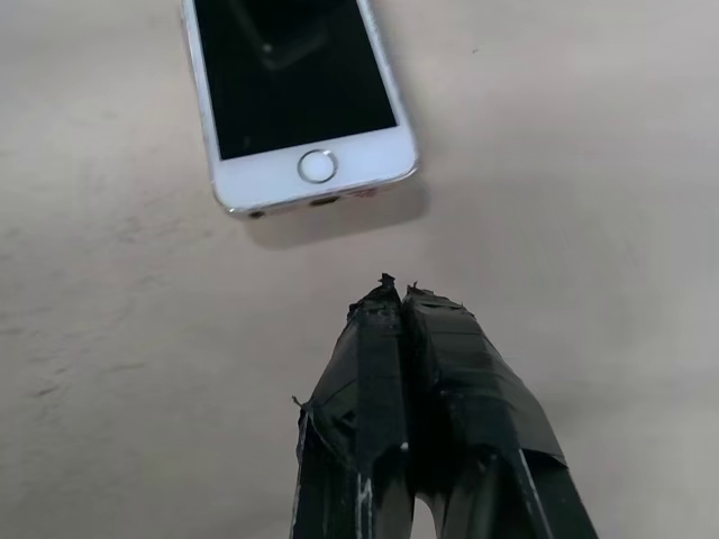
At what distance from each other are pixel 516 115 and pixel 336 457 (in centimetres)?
11.7

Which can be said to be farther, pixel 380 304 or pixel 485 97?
pixel 485 97

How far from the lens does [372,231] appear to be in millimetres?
125

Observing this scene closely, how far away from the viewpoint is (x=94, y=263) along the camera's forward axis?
121 millimetres

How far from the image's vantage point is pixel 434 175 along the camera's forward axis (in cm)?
12.9

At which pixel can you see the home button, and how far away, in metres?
(317, 167), 0.123 metres

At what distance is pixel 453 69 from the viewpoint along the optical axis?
5.35 inches

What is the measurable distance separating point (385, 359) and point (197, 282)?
2.79 inches

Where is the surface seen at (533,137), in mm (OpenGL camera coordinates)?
(55, 40, -133)

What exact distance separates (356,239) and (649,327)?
8.2 cm

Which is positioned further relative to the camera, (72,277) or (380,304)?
(72,277)

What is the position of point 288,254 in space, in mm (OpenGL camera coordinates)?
(-18, 4, -123)

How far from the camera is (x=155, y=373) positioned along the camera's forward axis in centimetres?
11.5

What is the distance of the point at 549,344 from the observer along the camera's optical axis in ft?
0.361

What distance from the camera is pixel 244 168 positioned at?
0.121 meters

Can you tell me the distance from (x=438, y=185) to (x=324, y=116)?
3.8 cm

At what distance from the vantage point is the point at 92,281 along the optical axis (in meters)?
0.120
